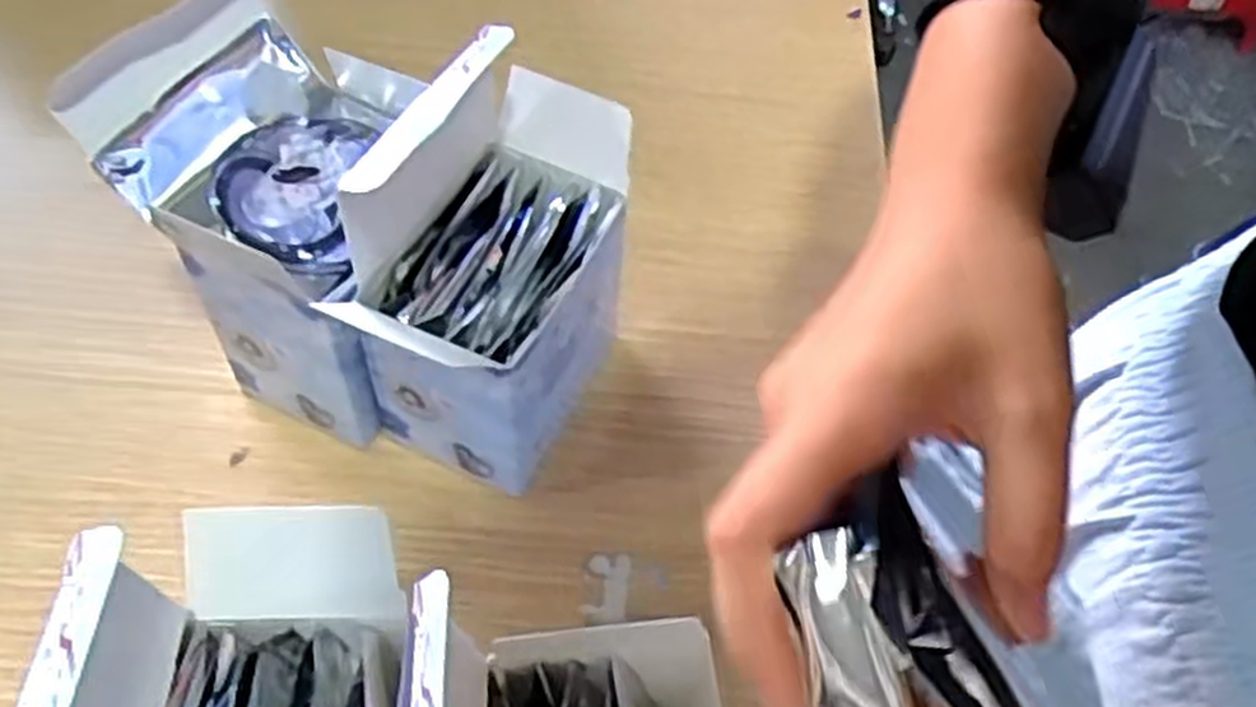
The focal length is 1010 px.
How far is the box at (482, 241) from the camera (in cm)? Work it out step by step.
Endpoints: (602, 96), (395, 441)
True size ≈ 16.2 cm
Size in the image = √((602 - 395)² + (441 - 96)²) = 402 px
Distance = focal length × true size / size in the image = 1010 × 16.2 / 402 = 40.7 cm
